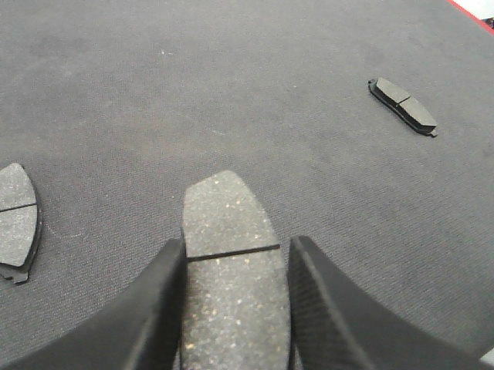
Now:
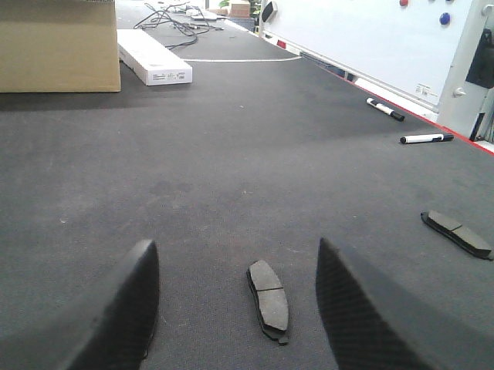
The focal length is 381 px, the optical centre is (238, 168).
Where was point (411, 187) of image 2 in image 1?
[362, 47]
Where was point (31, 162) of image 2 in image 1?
out of view
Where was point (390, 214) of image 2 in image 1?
[335, 82]
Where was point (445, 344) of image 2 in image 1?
on the gripper
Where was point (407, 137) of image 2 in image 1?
out of view
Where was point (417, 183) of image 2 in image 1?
[370, 41]
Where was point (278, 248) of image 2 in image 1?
[201, 130]
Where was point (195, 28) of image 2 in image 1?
out of view
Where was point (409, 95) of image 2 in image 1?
out of view
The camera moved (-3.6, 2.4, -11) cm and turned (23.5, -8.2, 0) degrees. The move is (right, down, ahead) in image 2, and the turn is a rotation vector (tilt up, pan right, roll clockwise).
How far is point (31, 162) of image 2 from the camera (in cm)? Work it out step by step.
Same point in image 1: out of view, so can't triangulate
Depth by eye ≈ 67.5 cm
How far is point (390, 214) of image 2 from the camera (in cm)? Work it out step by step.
Same point in image 1: (335, 82)
Lens distortion: small
With the camera's turn undone = (335, 82) rotated by (-23.5, 8.2, 0) degrees = (395, 241)
Disparity in y = 241 - 214 = 27 px
Pixels from centre = 241 - 168 = 73 px
Depth = (focal length · move down - pixels from centre · move ahead) / disparity = (381 · 2.4 - 73 · (-11)) / 27 = (914.4 - (-803)) / 27 = 1717.4 / 27 = 63.6 cm
